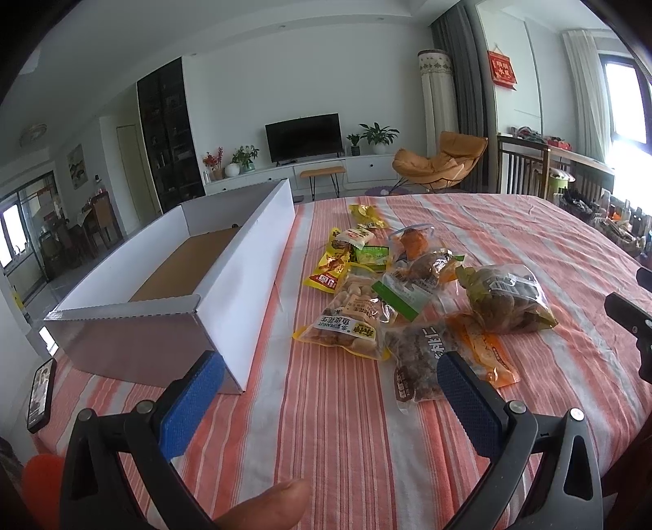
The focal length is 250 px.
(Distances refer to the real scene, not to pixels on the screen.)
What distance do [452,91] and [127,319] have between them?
3.085m

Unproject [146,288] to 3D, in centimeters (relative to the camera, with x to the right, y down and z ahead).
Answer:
(-36.1, 1.5, 39.7)

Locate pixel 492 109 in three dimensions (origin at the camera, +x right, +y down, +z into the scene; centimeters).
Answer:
(153.4, -161.6, 158.0)

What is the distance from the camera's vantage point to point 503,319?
0.195 metres

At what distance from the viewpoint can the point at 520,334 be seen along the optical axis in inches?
8.14

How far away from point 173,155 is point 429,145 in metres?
3.161

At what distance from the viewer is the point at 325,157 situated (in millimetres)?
2716

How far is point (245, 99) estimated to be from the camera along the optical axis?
231.2cm

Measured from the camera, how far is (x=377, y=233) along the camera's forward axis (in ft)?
1.492

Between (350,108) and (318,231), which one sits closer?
(318,231)

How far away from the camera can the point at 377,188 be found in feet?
8.426

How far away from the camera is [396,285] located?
0.264 meters

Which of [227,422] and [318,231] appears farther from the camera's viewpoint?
[318,231]

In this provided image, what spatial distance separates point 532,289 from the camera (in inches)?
7.74

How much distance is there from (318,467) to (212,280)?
160 mm

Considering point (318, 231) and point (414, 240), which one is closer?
point (414, 240)

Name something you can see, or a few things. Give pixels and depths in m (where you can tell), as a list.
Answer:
- peanut bag (351, 314): 0.243 m
- phone (41, 391)
- open white cardboard box (253, 261): 0.274 m
- dark walnut bag (420, 359): 0.191 m

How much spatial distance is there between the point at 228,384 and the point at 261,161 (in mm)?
3073
